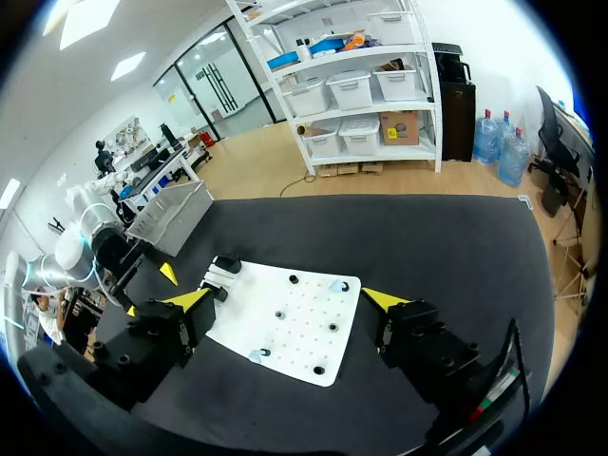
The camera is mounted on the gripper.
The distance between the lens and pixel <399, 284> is 24.0 cm.
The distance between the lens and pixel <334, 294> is 26.3 cm.
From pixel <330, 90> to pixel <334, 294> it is 151.9 cm.
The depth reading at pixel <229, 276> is 35.7 cm.
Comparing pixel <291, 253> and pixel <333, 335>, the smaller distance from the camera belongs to pixel <333, 335>.
